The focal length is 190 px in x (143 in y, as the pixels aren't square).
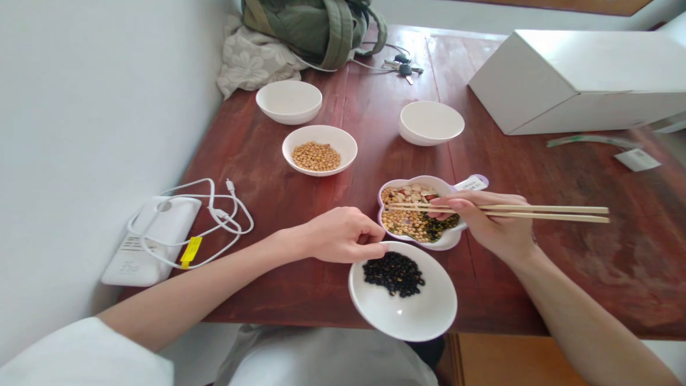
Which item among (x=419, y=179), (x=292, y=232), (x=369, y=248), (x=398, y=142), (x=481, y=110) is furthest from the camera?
(x=481, y=110)

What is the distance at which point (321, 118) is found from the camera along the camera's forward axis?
1.249ft

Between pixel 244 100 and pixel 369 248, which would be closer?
pixel 369 248

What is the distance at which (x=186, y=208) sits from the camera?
0.887ft

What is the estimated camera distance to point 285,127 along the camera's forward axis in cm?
36.4

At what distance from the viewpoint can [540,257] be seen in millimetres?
232

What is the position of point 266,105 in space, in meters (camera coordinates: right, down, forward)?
(-0.137, -0.207, 0.314)

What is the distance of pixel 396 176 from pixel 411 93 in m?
0.297

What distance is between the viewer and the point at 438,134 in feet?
1.048

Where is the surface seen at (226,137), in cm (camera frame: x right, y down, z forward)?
(-22.6, -14.4, 34.8)

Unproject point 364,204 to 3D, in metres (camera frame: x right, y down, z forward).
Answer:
(0.036, 0.026, 0.319)

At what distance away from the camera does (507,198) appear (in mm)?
213

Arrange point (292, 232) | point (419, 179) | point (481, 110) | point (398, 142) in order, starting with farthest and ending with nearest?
point (481, 110) → point (398, 142) → point (419, 179) → point (292, 232)

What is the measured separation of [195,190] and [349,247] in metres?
0.282

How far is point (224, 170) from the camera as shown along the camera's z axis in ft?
1.058

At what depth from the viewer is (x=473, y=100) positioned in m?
0.431

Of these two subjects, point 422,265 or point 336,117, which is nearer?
point 422,265

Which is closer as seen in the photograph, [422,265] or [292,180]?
[422,265]

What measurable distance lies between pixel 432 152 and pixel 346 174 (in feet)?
0.613

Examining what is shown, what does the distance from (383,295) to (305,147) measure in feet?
1.033

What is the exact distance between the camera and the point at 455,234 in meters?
0.277

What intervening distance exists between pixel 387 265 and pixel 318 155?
0.825 feet

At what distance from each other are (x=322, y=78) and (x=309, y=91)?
0.520 ft
